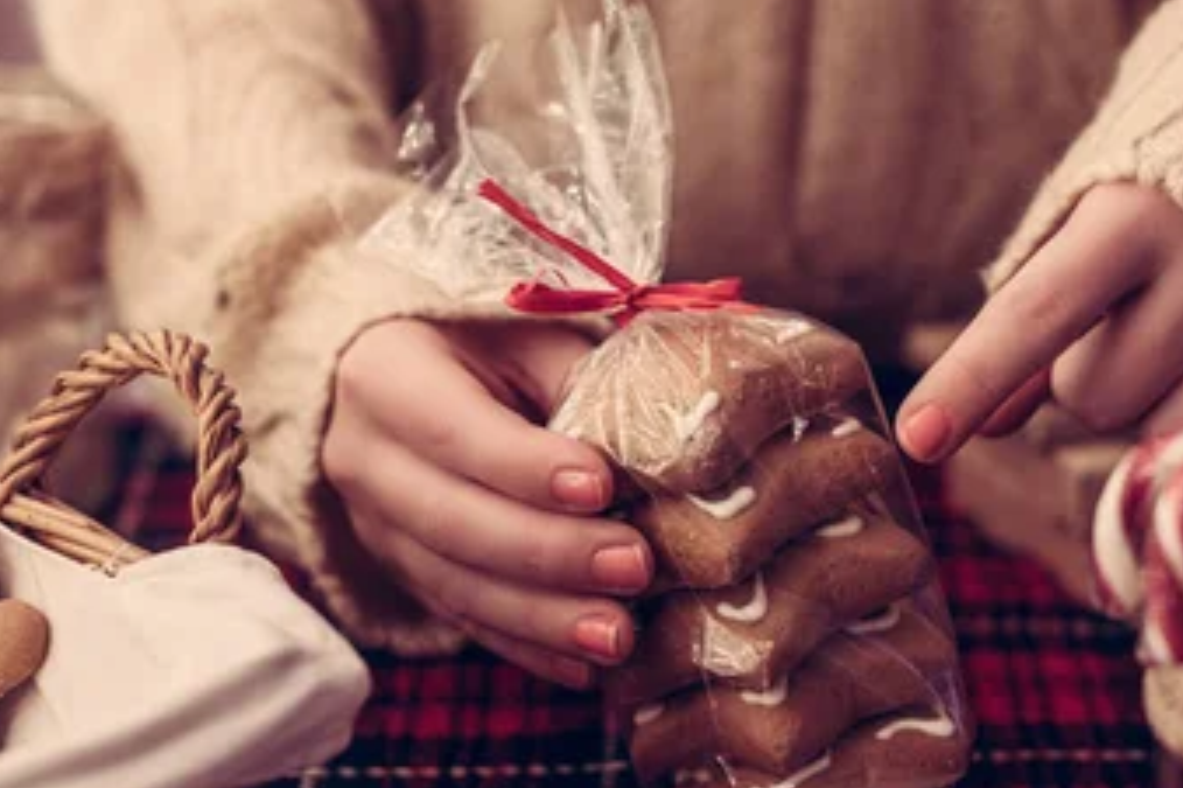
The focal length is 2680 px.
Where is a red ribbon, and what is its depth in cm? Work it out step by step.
Position in the image: (617, 281)
Edges: (477, 190), (747, 309)
Apparent size = √((747 − 477)² + (309 − 190)²) = 295 px
True size ≈ 7.7 cm
Depth = focal length × true size / apparent size = 2680 × 7.7 / 295 = 70.0 cm
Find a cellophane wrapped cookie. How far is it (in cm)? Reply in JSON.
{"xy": [719, 492], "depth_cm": 66.5}
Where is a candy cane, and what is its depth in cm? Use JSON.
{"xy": [1167, 583], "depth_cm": 57.1}
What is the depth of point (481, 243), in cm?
74.5
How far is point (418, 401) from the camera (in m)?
0.718
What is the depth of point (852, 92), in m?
0.949
